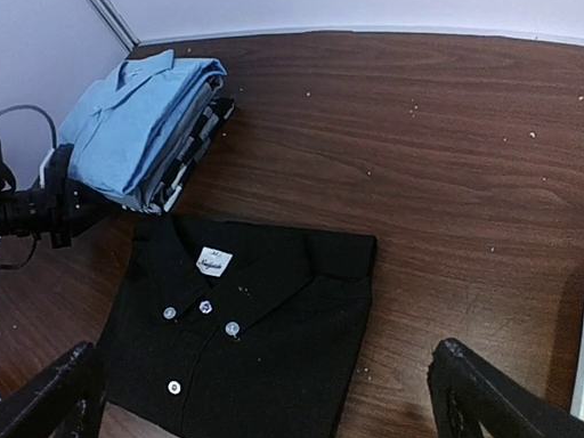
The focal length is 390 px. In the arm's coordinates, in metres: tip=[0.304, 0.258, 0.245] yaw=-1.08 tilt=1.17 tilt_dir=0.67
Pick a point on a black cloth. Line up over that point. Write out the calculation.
Black cloth: pixel (293, 289)
Spot straight below the gripper: (384, 410)
Error right in the picture: about -0.058 m
Error up in the picture: about 0.109 m
Picture right, in the arm's axes = (cos(yaw), sin(yaw)) = (cos(-1.08), sin(-1.08)) = (0.471, -0.882)
Picture up, in the arm's axes = (-sin(yaw), cos(yaw)) = (0.882, 0.471)
Move = error right * picture right + error up * picture up = -0.058 * (0.471, -0.882) + 0.109 * (0.882, 0.471) = (0.069, 0.102) m
Goal = tip + move = (0.304, 0.258) + (0.069, 0.102) = (0.373, 0.360) m
Length of the move = sqrt(0.069^2 + 0.102^2) = 0.123 m
Lined up before the move (within 0.02 m)? 0.123 >= 0.02, so no
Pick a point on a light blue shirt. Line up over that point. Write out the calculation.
Light blue shirt: pixel (121, 126)
Spot straight below the gripper: (384, 410)
Error right in the picture: about -0.250 m
Error up in the picture: about 0.330 m
Picture right, in the arm's axes = (cos(yaw), sin(yaw)) = (cos(-1.08), sin(-1.08)) = (0.471, -0.882)
Picture up, in the arm's axes = (-sin(yaw), cos(yaw)) = (0.882, 0.471)
Move = error right * picture right + error up * picture up = -0.250 * (0.471, -0.882) + 0.330 * (0.882, 0.471) = (0.173, 0.376) m
Goal = tip + move = (0.304, 0.258) + (0.173, 0.376) = (0.477, 0.634) m
Length of the move = sqrt(0.173^2 + 0.376^2) = 0.414 m
Lined up before the move (within 0.02 m)? 0.414 >= 0.02, so no
